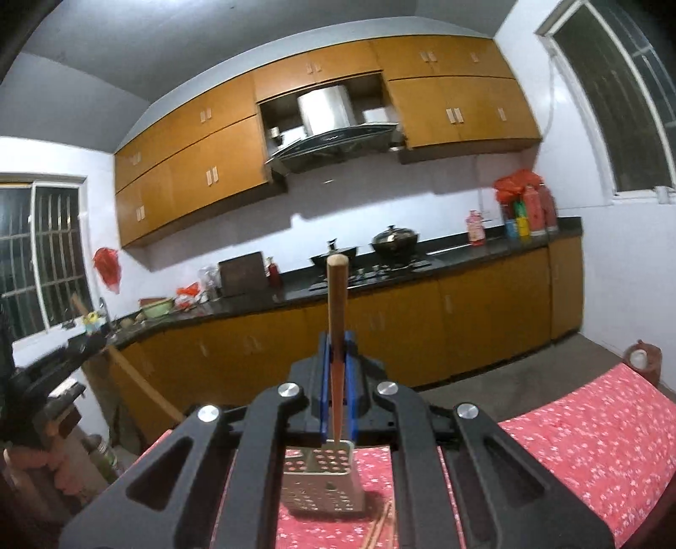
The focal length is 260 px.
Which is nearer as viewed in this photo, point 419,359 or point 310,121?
point 419,359

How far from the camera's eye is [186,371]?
1614 mm

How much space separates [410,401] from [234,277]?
6.947 ft

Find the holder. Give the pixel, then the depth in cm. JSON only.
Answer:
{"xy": [323, 481], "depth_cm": 24.5}

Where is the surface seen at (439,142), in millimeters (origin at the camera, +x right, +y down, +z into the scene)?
(651, -851, 1409)

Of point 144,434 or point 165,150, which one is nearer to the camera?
point 144,434

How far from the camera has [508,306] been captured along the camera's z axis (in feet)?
4.292

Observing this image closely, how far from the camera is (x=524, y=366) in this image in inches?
50.80

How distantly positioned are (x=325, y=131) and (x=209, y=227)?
4.315ft

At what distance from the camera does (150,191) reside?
1.663 metres

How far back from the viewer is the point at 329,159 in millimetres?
1737

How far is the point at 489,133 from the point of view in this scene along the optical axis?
1348mm

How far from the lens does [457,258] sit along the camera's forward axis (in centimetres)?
142.4

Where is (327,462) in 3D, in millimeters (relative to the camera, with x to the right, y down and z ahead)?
(-14, 266, 300)

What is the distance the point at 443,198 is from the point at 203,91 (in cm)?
213.2

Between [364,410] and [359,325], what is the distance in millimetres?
1369

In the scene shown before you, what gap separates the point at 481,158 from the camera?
5.621 ft

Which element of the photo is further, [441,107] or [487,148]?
[487,148]
